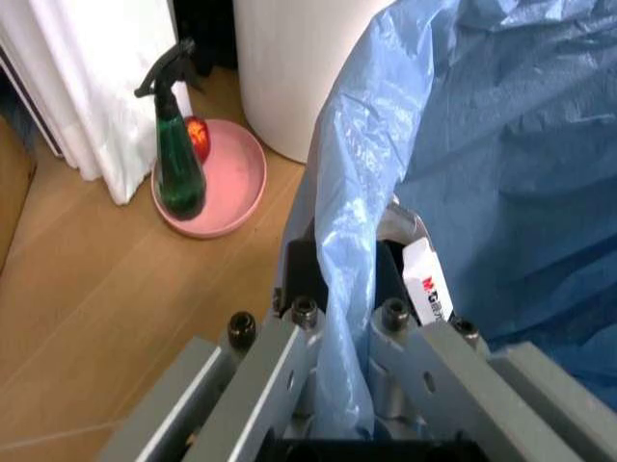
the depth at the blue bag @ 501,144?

That's 0.184 m.

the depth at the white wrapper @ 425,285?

That's 0.174 m.

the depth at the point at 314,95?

That's 0.532 m.

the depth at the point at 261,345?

That's 0.080 m.

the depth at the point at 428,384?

That's 0.077 m.

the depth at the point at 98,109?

That's 0.452 m.

